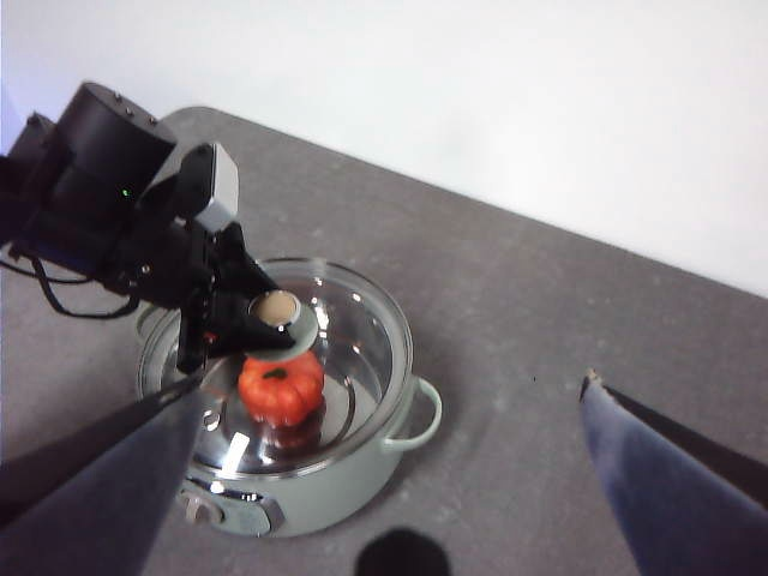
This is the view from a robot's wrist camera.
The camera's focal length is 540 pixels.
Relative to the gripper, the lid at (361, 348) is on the left.
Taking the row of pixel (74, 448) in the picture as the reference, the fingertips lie above it.
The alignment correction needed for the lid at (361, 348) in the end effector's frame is 0.03 meters left and 0.19 meters down.
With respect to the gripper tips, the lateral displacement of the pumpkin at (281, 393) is 0.10 meters left.
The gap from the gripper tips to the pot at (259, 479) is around 0.31 meters.
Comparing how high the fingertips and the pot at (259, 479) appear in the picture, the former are higher.
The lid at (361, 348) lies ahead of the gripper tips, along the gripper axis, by 0.39 meters.
